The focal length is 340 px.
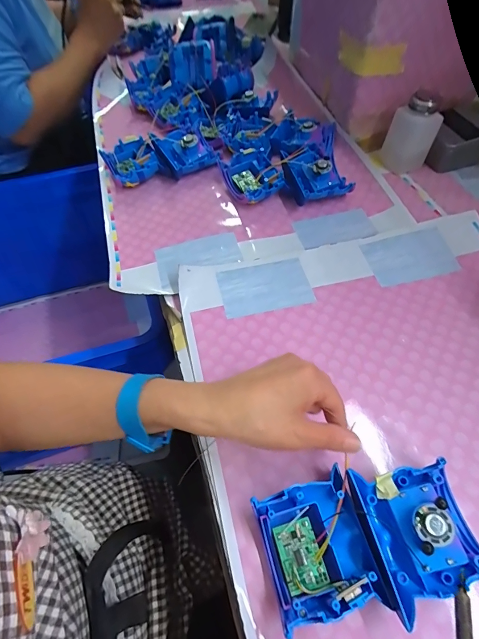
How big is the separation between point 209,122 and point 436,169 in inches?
14.94

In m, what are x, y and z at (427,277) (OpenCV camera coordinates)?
(0.234, -0.052, 0.423)

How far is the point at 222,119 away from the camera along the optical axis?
1.851ft

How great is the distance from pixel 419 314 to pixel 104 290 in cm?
82.4

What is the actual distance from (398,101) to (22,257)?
0.88 meters

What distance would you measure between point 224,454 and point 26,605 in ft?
0.54

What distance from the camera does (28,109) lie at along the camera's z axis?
654mm

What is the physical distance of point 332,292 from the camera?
413mm

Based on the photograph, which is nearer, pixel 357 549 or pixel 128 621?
pixel 357 549

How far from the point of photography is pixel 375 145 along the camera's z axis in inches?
22.07

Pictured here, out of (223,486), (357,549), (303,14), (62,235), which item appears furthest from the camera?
(62,235)

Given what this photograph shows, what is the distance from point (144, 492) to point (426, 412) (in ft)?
1.19

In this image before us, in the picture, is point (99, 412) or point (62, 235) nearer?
point (99, 412)

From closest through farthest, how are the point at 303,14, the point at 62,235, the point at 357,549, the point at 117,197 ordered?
the point at 357,549
the point at 117,197
the point at 303,14
the point at 62,235

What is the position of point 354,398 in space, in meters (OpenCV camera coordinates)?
(0.113, 0.078, 0.336)

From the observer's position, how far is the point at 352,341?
1.236ft

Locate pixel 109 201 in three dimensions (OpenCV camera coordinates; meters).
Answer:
(-0.193, -0.174, 0.502)

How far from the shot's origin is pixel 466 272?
42.2cm

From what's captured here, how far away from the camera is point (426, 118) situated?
19.00 inches

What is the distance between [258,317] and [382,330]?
14.0cm

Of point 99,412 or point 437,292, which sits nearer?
point 99,412

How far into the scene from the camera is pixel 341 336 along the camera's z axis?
0.38 meters

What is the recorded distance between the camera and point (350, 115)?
0.52m
